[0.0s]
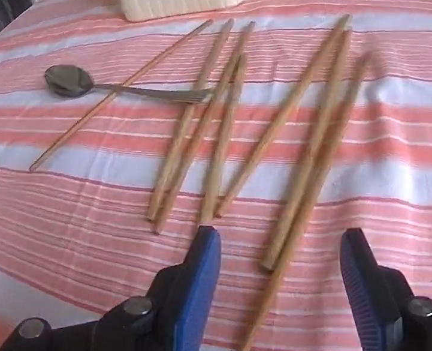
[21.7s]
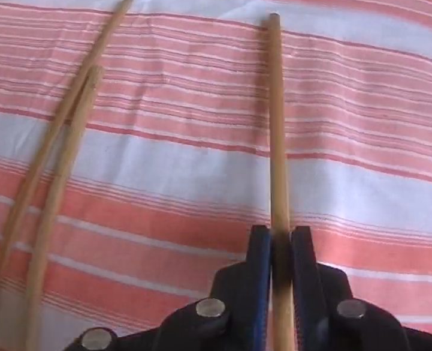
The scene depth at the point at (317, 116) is 163mm.
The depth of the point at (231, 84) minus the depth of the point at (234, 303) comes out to 92mm.
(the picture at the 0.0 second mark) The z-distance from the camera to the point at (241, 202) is 203mm.
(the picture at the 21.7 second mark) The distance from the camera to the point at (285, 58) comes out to 182mm.
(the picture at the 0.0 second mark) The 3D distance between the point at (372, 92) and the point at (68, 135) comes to 236mm.
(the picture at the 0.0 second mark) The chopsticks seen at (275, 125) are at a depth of 233mm.
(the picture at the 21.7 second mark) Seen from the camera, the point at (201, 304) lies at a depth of 83mm.
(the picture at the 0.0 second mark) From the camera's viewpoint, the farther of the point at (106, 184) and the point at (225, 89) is the point at (225, 89).
